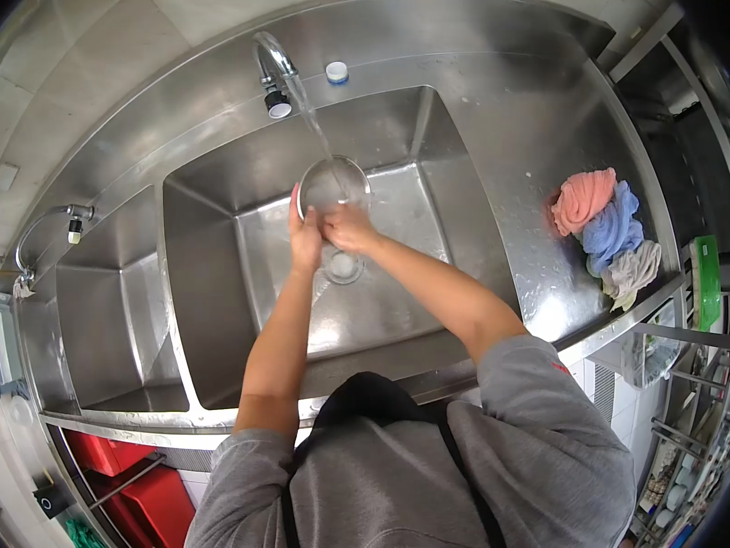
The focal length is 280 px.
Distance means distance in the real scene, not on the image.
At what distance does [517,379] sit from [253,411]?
279 mm

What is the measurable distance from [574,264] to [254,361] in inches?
21.97

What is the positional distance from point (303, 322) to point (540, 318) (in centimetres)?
39.0

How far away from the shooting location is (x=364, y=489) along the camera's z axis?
6.50 inches

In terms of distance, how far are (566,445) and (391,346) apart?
2.285 ft

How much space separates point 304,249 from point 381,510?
0.357 metres

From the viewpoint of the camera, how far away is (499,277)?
1.571 feet

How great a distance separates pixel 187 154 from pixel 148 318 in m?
0.704

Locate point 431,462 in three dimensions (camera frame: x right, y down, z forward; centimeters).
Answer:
(5.4, 14.6, 17.8)

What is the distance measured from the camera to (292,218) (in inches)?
17.18

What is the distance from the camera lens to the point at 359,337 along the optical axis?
2.624ft

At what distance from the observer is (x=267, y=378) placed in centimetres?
31.2

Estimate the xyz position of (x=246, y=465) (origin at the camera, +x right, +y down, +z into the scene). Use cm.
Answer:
(-10.3, 17.0, 19.1)

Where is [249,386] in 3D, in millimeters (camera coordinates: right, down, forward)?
(-143, 139, 308)

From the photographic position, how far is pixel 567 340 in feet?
1.320

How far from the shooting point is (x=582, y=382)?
126.2 centimetres

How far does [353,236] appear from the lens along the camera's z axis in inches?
16.89

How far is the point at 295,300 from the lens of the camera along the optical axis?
38.1cm
